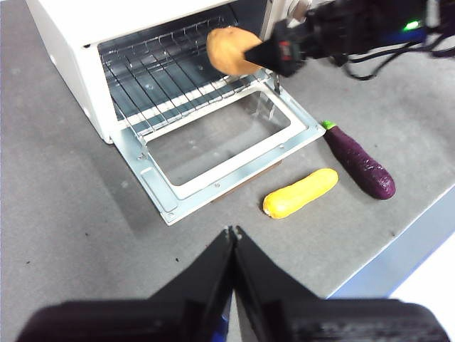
1. How far apart sideways are the gripper tips and the potato, and in what direction?
Approximately 0.3 in to the left.
2. How should I move, left or right, to get my gripper in line with the dark purple vegetable?
right
3. Determine the vertical component, in the gripper camera image, of the potato's offset from the gripper's pointing line.
Roughly 3.2 in up.
4. How far to go forward till I'm level with the dark purple vegetable?
14.1 in or so.
5. How much approach distance remains between the fingertips and the potato?
14.9 in.
